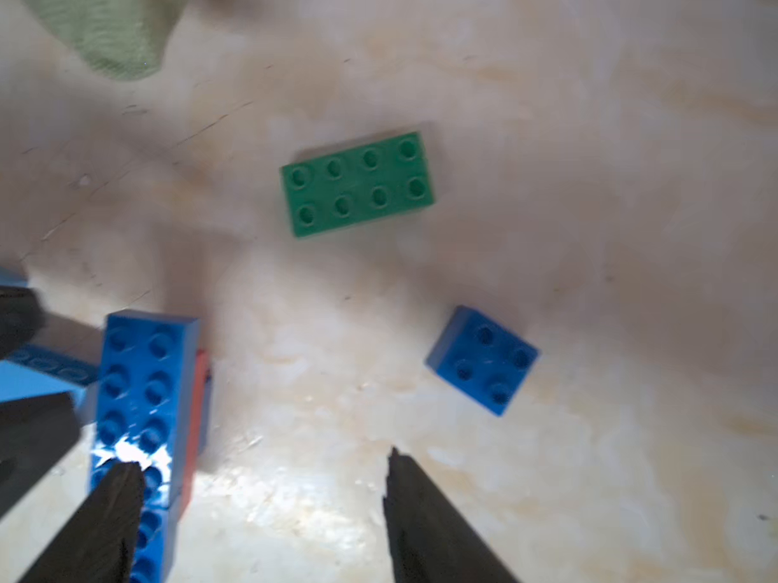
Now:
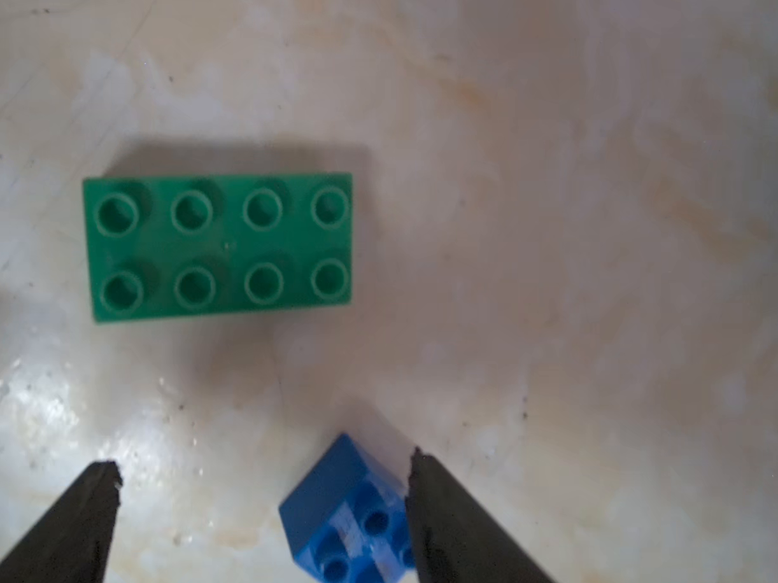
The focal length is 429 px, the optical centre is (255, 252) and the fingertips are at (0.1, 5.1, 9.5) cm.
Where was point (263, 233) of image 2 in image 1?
[373, 171]
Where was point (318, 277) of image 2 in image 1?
[409, 188]
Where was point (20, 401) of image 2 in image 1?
[258, 302]
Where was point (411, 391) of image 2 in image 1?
[505, 270]
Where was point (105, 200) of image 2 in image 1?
[292, 172]
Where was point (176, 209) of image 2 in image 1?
[326, 168]
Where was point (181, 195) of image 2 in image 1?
[328, 161]
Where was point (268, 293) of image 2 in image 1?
[383, 202]
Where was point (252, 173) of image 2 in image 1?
[361, 145]
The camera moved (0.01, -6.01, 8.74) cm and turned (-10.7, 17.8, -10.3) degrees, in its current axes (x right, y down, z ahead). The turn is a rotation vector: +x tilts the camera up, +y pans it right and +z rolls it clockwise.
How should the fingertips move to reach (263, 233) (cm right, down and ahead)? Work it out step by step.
In image 1: (373, 171)
Lens distortion: small
Corrected for the turn = (373, 171) rotated by (10.7, -17.8, 10.3) degrees = (259, 100)
Parallax in y = 100 - 233 = -133 px
Pixels from centre = 100 - 252 = -152 px
Depth = (focal length × move down - pixels from centre × move ahead) / parallax = (429 × (-6.01) - (-152) × 8.74) / (-133) = (-2578.29 - (-1328.48)) / (-133) = -1249.81 / (-133) = 9.4 cm
Right of the camera = (x - centre x) × depth / focal length = (263 - 255) × 9.4 / 429 = 0.2 cm
Down from the camera = (y - centre y) × depth / focal length = (233 - 252) × 9.4 / 429 = -0.4 cm
Offset = (right, down, depth) - fingertips = (0.2, -0.4, 9.4) - (0.1, 5.1, 9.5) = (0.1, -5.5, -0.1) cm
Would closing now pinch that exact spot? no
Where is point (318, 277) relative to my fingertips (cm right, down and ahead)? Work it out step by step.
In image 1: (409, 188)
Lens distortion: small
Corrected for the turn = (409, 188) rotated by (10.7, -17.8, 10.3) degrees = (289, 126)
Parallax in y = 126 - 277 = -151 px
Pixels from centre = 126 - 252 = -126 px
Depth = (focal length × move down - pixels from centre × move ahead) / parallax = (429 × (-6.01) - (-126) × 8.74) / (-151) = (-2578.29 - (-1101.24)) / (-151) = -1477.05 / (-151) = 9.8 cm
Right of the camera = (x - centre x) × depth / focal length = (318 - 255) × 9.8 / 429 = 1.4 cm
Down from the camera = (y - centre y) × depth / focal length = (277 - 252) × 9.8 / 429 = 0.6 cm
Offset = (right, down, depth) - fingertips = (1.4, 0.6, 9.8) - (0.1, 5.1, 9.5) = (1.3, -4.5, 0.3) cm
Would closing now pinch that exact spot? no
